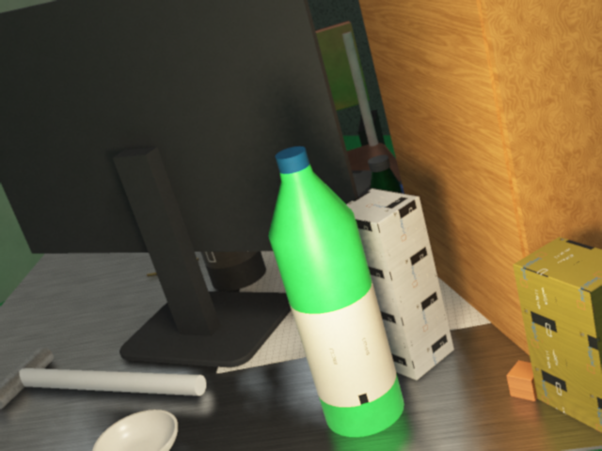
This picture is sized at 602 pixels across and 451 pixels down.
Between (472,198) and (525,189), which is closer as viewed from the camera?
(525,189)

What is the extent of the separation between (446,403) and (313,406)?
154 mm

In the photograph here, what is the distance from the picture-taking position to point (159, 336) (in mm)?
1195

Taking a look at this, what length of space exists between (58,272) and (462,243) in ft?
2.695

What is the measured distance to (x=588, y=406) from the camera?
81.0cm

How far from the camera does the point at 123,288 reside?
4.595ft

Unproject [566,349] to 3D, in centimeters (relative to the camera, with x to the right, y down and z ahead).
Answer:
(25.0, 11.7, 80.1)

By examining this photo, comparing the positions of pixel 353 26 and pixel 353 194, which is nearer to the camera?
pixel 353 194

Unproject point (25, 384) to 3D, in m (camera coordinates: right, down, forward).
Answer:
(-0.380, 0.220, 1.175)

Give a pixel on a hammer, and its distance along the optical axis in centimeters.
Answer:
(94, 380), 111.3 centimeters

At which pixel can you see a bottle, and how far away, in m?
(333,301), 0.833 m

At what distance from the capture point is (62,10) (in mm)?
1035

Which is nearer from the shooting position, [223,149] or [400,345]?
[400,345]

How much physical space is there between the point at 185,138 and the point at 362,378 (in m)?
0.376

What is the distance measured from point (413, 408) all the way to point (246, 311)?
13.65 inches

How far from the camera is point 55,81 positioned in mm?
1097

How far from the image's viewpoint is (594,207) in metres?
0.865

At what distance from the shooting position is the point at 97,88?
3.512 ft

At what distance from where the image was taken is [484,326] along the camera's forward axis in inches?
40.32
